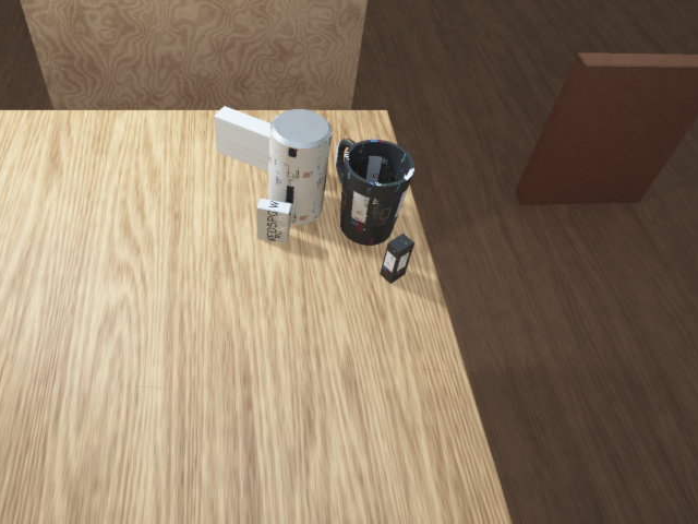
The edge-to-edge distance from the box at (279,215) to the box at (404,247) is 0.112m.
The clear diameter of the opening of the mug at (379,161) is 0.067m.
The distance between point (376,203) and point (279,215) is 0.106m.
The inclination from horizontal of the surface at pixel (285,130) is 1°.
